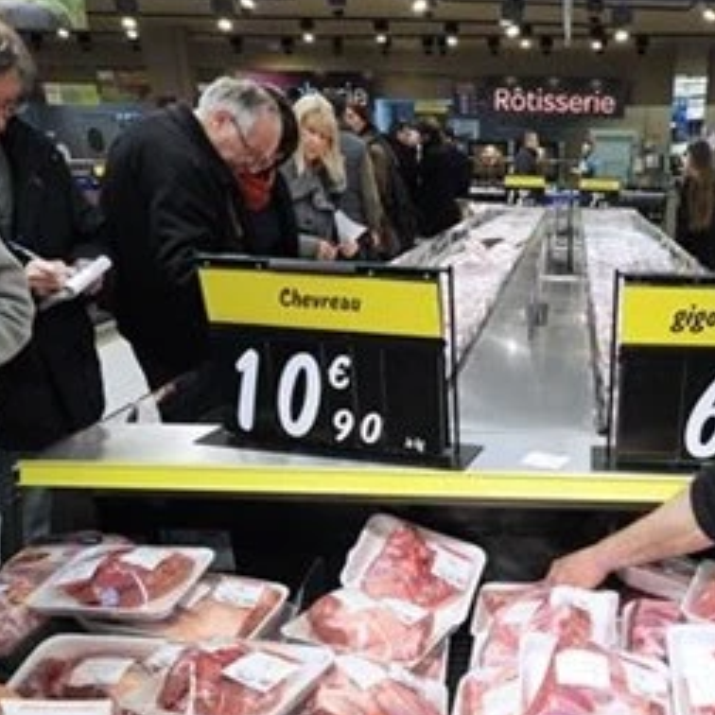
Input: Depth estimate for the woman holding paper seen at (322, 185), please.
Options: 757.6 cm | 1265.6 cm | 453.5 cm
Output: 453.5 cm
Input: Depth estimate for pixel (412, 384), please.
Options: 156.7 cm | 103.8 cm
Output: 156.7 cm
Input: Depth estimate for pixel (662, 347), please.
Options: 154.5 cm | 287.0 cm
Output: 154.5 cm
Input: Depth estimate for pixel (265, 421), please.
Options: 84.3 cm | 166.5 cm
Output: 166.5 cm
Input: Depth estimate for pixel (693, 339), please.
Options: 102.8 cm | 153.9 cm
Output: 153.9 cm
